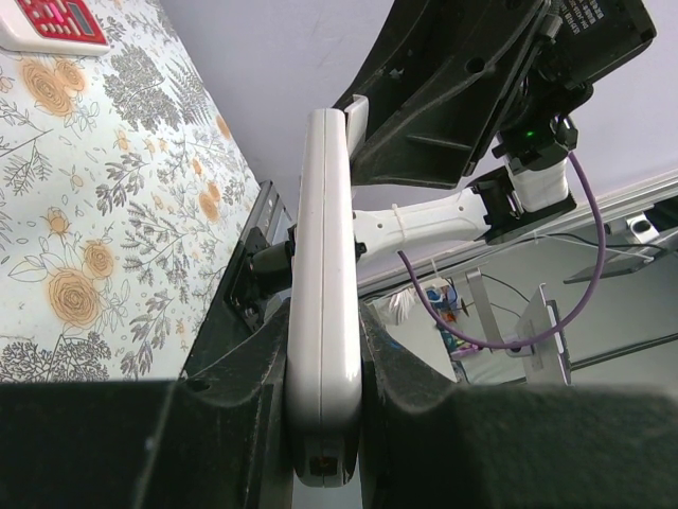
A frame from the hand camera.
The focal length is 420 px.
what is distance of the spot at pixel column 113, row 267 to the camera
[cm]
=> 32.0
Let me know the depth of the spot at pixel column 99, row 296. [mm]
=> 294
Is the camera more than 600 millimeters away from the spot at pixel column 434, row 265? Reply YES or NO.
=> YES.
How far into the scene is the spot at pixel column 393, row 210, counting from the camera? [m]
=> 0.545
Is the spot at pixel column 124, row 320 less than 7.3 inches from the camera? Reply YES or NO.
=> NO.
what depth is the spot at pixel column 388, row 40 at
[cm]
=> 21.1
